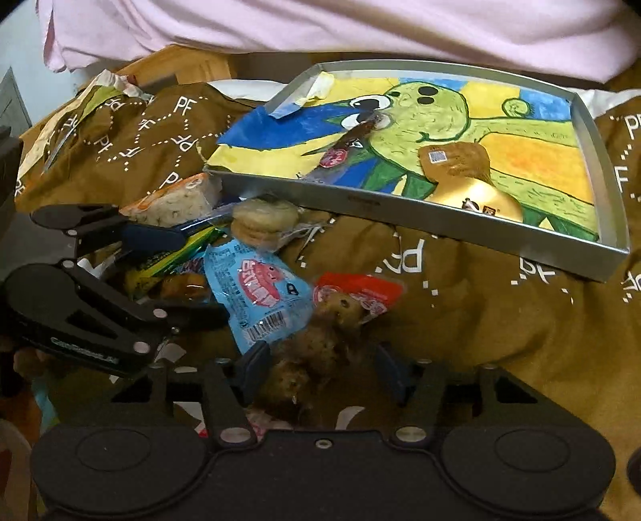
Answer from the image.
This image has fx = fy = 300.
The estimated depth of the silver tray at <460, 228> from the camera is 0.18 m.
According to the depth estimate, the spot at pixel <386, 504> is 0.04 m from the camera.
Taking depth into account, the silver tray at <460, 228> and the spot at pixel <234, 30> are 0.42 m apart.
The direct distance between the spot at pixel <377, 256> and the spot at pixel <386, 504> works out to 0.18 m.
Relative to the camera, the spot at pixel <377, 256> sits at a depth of 0.21 m.
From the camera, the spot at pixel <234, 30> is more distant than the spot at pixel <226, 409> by 0.25 m.
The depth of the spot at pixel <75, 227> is 0.15 m.
